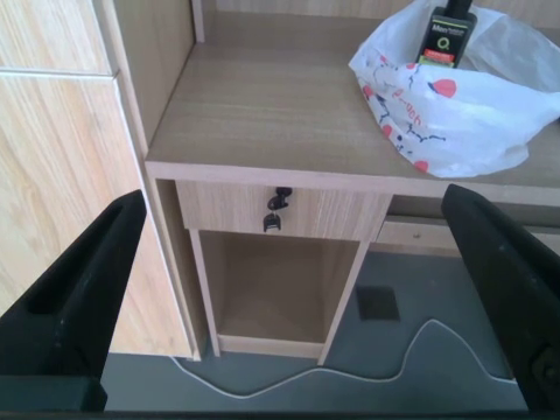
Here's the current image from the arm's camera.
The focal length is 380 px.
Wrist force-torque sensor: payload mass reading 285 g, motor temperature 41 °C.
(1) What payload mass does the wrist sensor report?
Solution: The wrist sensor reports a payload mass of 285 g.
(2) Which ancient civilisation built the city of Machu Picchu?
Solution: The Inca civilisation.
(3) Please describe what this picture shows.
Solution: The picture shows a wooden desk with a small locked drawer and an open compartment below it, a bag holding a dark container on top, and a pale cable on the grey floor, framed by two black gripper fingers.
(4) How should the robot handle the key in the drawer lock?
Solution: Grip it gently and avoid bending it.
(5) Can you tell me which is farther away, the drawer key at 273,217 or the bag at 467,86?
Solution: As for the drawer key at 273,217 and the bag at 467,86, the farther away is the drawer key.
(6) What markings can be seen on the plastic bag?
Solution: The bag is white with red spots and some printed lettering.
